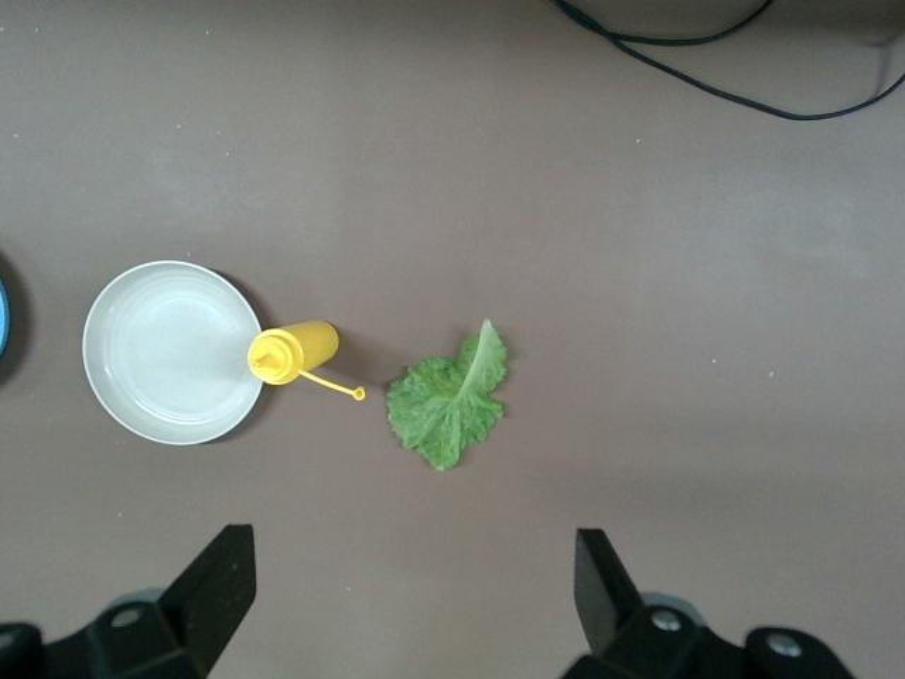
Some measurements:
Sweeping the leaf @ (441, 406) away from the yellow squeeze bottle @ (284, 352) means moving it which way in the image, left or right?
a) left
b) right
b)
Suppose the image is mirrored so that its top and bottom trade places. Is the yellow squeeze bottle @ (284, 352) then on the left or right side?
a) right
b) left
b)
